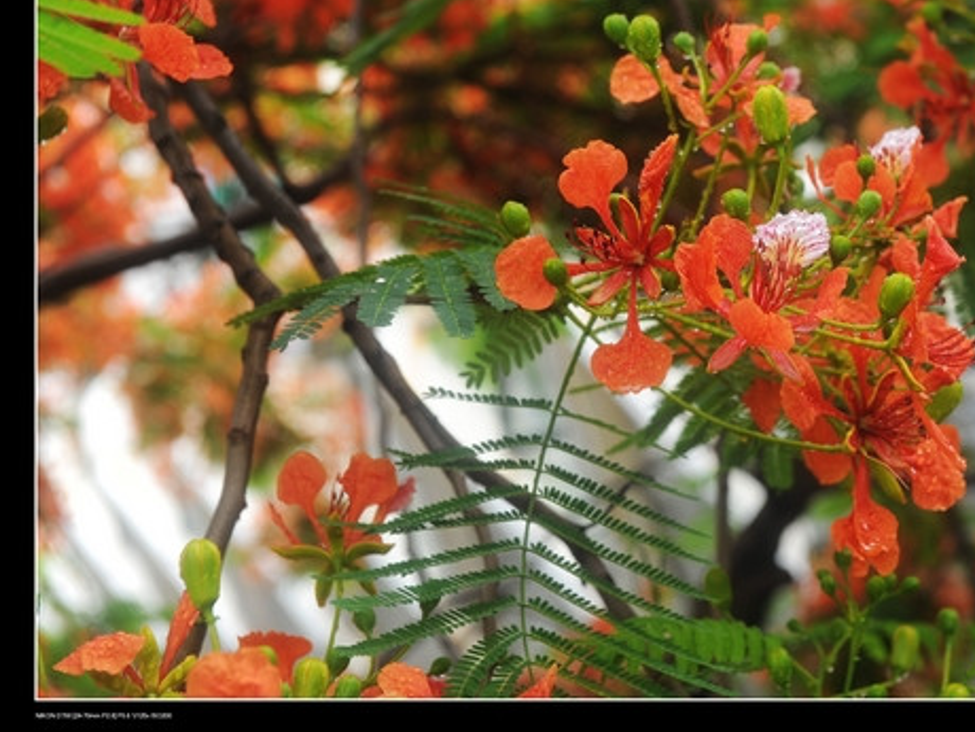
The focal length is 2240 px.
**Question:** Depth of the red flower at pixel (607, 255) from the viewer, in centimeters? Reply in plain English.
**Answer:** The range from the camera to the red flower at pixel (607, 255) is 93.0 cm.

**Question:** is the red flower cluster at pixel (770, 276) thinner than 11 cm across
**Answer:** no

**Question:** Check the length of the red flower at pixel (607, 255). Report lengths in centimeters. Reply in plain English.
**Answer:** The span of the red flower at pixel (607, 255) along its longest direction is 10.4 cm.

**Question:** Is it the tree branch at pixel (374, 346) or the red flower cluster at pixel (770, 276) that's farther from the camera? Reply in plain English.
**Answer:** Between the tree branch at pixel (374, 346) and the red flower cluster at pixel (770, 276), the more distant from the lens is the tree branch.

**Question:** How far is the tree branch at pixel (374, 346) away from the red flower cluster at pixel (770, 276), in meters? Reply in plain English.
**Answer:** The tree branch at pixel (374, 346) and the red flower cluster at pixel (770, 276) sit about 0.256 m from each other.

